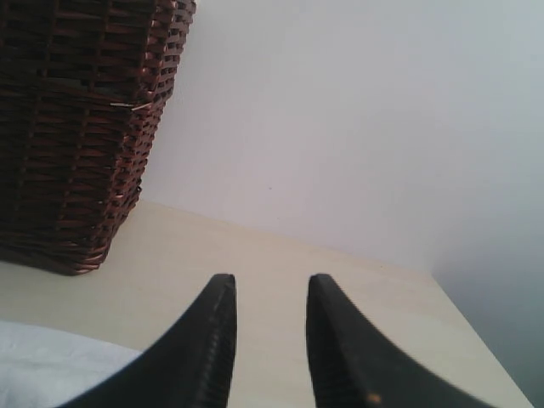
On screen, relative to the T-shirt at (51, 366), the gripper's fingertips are higher.
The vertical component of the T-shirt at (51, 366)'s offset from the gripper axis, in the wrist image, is 7.1 inches down.
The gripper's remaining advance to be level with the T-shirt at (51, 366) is 6.6 inches.
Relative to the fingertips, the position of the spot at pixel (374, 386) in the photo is lower.
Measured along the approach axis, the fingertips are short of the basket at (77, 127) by 12.0 inches.
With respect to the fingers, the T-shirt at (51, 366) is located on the left.
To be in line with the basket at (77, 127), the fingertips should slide 7.2 inches to the left.
